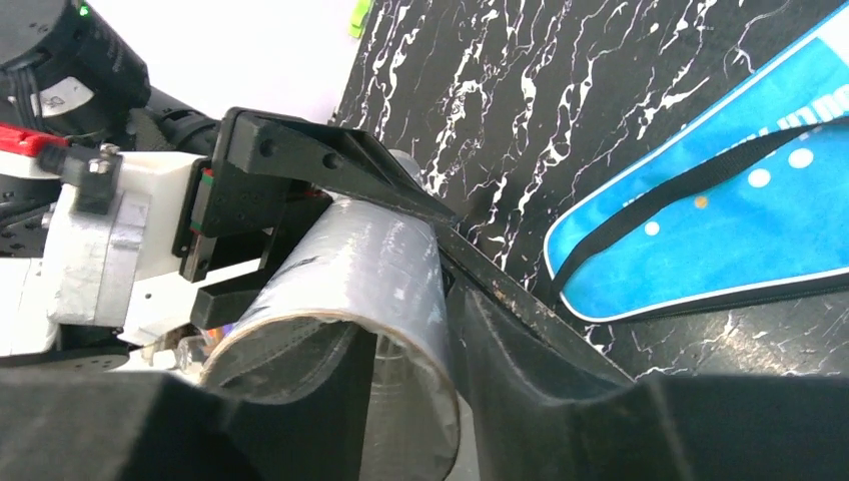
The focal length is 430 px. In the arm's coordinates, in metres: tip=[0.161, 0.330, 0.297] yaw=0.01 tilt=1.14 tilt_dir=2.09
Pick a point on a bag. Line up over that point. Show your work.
Bag: at (697, 235)
Where the gripper would land: (420, 303)
Offset right in the picture: about 0.016 m
Offset up in the picture: about 0.036 m
Picture right, in the arm's axes = (cos(yaw), sin(yaw)) = (cos(0.01), sin(0.01)) = (1.000, 0.010)
Picture up, in the arm's axes = (-sin(yaw), cos(yaw)) = (-0.010, 1.000)
Move = offset right * picture right + offset up * picture up = 0.016 * (1.000, 0.010) + 0.036 * (-0.010, 1.000) = (0.016, 0.036) m
Target = tip + move = (0.161, 0.330) + (0.016, 0.036) = (0.177, 0.366) m
Length of the move = sqrt(0.016^2 + 0.036^2) = 0.039 m
Lined up before moving (within 0.02 m)? 0.039 >= 0.02, so no
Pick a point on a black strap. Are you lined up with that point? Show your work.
Black strap: at (726, 165)
Where the gripper would land: (420, 303)
Offset right in the picture: about 0.039 m
Offset up in the picture: about 0.084 m
Picture right, in the arm's axes = (cos(yaw), sin(yaw)) = (cos(0.01), sin(0.01)) = (1.000, 0.010)
Picture up, in the arm's axes = (-sin(yaw), cos(yaw)) = (-0.010, 1.000)
Move = offset right * picture right + offset up * picture up = 0.039 * (1.000, 0.010) + 0.084 * (-0.010, 1.000) = (0.038, 0.084) m
Target = tip + move = (0.161, 0.330) + (0.038, 0.084) = (0.199, 0.414) m
Length of the move = sqrt(0.038^2 + 0.084^2) = 0.092 m
Lined up (within 0.02 m)? 0.092 >= 0.02, so no
